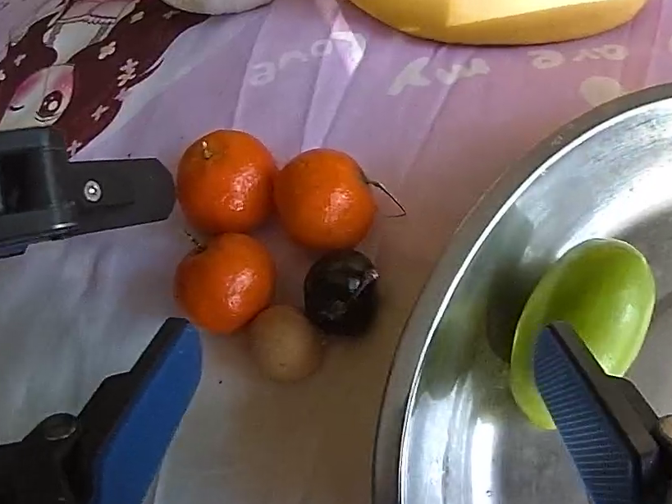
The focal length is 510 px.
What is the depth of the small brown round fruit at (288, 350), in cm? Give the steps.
Physical span ≈ 2.6 cm
Edges: (266, 308), (303, 379)
Span in the image = √((303 - 266)² + (379 - 308)²) = 80 px
Distance from the camera = focal length × physical span / span in the image = 510 × 2.6 / 80 = 16.6 cm
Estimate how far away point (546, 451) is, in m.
0.132
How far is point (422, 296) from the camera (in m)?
0.134
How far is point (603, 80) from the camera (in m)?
0.192
